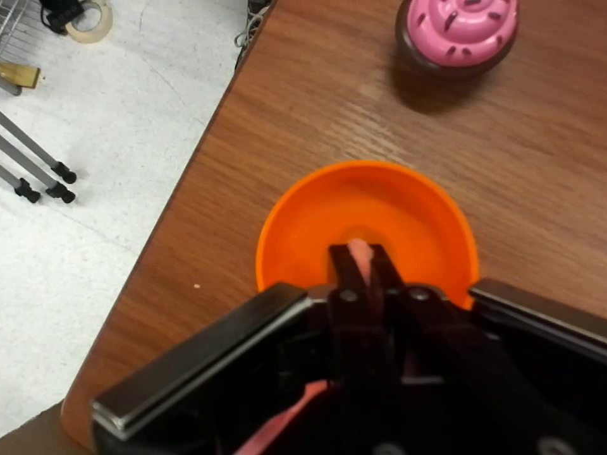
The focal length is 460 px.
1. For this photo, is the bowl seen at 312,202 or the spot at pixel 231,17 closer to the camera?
the bowl seen at 312,202
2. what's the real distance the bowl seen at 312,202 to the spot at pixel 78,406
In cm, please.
about 15.5 centimeters
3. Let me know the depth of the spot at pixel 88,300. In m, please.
about 1.012 meters
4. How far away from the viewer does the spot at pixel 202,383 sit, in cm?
about 9.2 centimeters
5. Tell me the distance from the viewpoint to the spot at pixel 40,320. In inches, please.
about 39.8 inches
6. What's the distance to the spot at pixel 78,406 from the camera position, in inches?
about 8.9 inches
